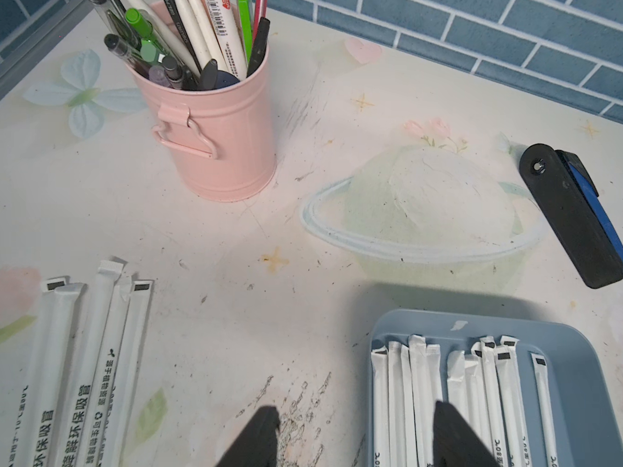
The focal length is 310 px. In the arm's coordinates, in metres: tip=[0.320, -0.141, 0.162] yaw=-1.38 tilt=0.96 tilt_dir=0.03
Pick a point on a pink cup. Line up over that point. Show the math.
Pink cup: pixel (219, 128)
Spot straight below the gripper: (309, 406)
Error right in the image ≈ -0.081 m
Error up in the image ≈ 0.162 m
Image right, in the arm's axes = (cos(yaw), sin(yaw)) = (cos(-1.38), sin(-1.38)) = (0.190, -0.982)
Image up, in the arm's axes = (-sin(yaw), cos(yaw)) = (0.982, 0.190)
Move = error right × image right + error up × image up = -0.081 × (0.190, -0.982) + 0.162 × (0.982, 0.190) = (0.144, 0.110) m
New position = tip + move = (0.320, -0.141) + (0.144, 0.110) = (0.464, -0.031) m
Length of the move = √(0.144² + 0.110²) = 0.181 m
Lined up before the move (within 0.02 m)? 0.181 ≥ 0.02, so no
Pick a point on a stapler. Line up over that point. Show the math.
Stapler: pixel (577, 219)
Spot straight below the gripper: (309, 406)
Error right in the image ≈ 0.267 m
Error up in the image ≈ 0.160 m
Image right, in the arm's axes = (cos(yaw), sin(yaw)) = (cos(-1.38), sin(-1.38)) = (0.190, -0.982)
Image up, in the arm's axes = (-sin(yaw), cos(yaw)) = (0.982, 0.190)
Move = error right × image right + error up × image up = 0.267 × (0.190, -0.982) + 0.160 × (0.982, 0.190) = (0.208, -0.232) m
New position = tip + move = (0.320, -0.141) + (0.208, -0.232) = (0.528, -0.373) m
Length of the move = √(0.208² + (-0.232)²) = 0.312 m
Lined up before the move (within 0.02 m)? 0.312 ≥ 0.02, so no
